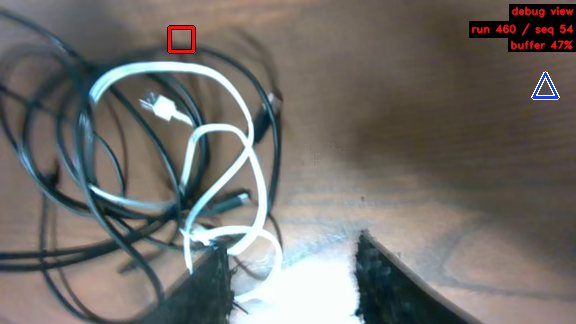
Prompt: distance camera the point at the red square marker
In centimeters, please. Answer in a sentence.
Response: The camera sees the point at the red square marker at a depth of 27.5 cm.

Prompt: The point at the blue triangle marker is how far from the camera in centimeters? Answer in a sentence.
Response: The z-distance from the camera to the point at the blue triangle marker is 19.3 cm.

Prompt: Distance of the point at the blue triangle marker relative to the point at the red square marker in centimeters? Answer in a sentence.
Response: A straight line from the point at the red square marker to the point at the blue triangle marker would be 29.2 cm long.

